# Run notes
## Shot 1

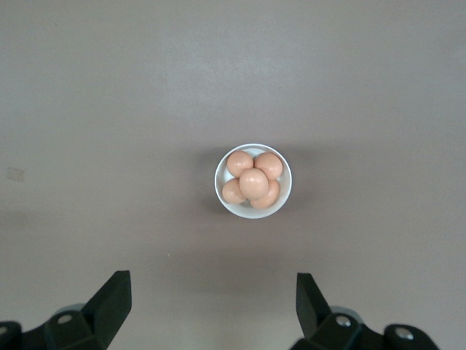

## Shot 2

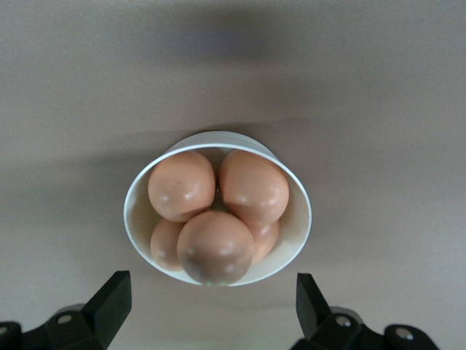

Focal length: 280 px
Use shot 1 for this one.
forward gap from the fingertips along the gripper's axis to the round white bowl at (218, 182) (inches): 11
